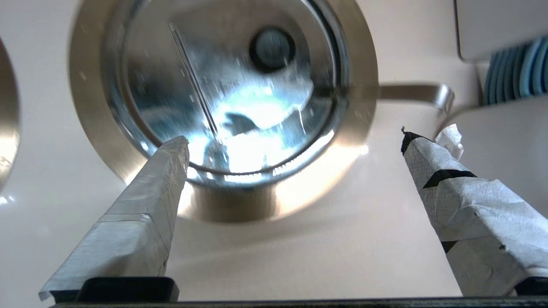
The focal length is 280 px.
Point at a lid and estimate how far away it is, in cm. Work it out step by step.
Position in the image: (217, 66)
Edges: (111, 92), (315, 92)
Size in pixels = 315 - 111 = 204 px
Actual size: about 21.1 cm
Distance = focal length * actual size / size in pixels = 280 * 21.1 / 204 = 29.0 cm
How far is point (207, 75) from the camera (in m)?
0.289
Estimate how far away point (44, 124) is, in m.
0.266
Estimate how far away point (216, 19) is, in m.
0.292
